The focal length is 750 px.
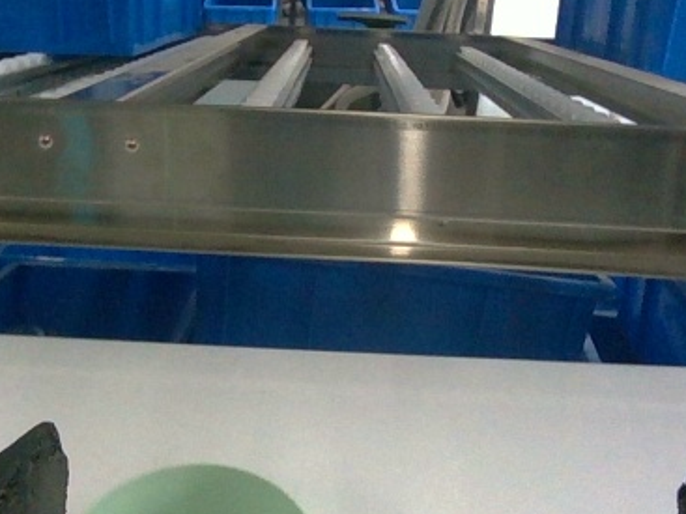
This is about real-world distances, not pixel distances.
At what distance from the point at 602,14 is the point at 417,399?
705 mm

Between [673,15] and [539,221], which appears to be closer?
[539,221]

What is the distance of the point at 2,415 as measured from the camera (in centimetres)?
47.4

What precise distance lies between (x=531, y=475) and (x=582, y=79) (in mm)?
575

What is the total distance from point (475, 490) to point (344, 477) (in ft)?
0.254

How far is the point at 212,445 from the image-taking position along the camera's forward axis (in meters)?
0.463

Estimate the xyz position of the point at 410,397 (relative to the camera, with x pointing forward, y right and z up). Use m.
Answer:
(0.522, 0.047, -0.098)

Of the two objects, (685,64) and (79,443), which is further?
(685,64)

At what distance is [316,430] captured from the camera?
484mm

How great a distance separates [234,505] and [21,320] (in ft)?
3.011

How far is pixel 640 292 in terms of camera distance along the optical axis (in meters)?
0.925

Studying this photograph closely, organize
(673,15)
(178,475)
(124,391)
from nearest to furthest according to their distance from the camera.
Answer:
(178,475) < (124,391) < (673,15)

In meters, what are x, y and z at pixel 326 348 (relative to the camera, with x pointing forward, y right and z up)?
(0.831, -0.019, -0.103)

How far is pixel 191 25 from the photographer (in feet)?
3.775

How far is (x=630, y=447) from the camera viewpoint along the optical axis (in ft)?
1.601

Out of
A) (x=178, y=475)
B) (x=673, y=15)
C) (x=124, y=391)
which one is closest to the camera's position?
(x=178, y=475)

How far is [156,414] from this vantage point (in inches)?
19.11

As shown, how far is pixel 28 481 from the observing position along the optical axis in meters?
0.083

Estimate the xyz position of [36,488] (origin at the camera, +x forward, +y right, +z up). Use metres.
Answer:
(0.086, -0.036, -0.027)

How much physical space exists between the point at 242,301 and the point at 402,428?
366 mm

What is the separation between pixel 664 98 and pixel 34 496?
76.4 centimetres

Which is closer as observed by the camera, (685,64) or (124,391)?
(124,391)

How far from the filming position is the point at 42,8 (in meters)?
0.906
